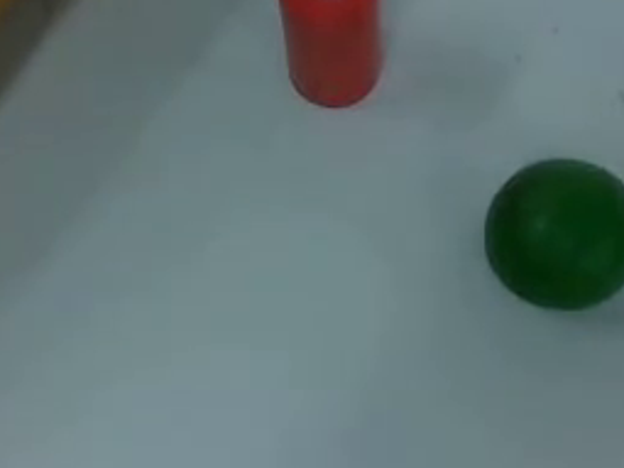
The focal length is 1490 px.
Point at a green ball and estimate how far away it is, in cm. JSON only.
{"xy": [561, 231], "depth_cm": 41.9}
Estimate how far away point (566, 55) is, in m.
0.48
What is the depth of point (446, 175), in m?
0.47
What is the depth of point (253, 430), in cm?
44.7
